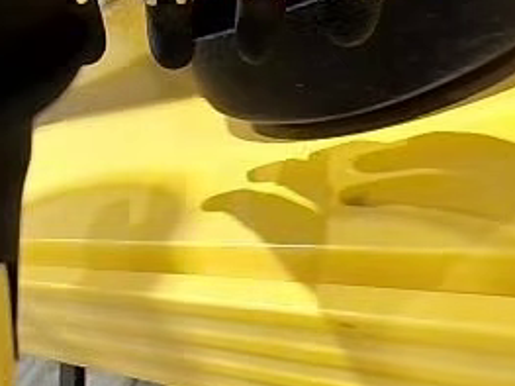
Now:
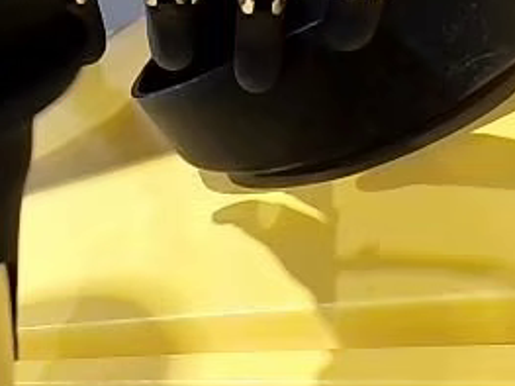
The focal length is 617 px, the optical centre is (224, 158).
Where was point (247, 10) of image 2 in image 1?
moved
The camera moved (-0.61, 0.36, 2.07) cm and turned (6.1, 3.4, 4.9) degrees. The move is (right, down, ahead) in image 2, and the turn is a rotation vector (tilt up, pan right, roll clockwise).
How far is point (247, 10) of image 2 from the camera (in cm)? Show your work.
In image 1: it moved, so can't triangulate
Estimated depth: about 16.5 cm
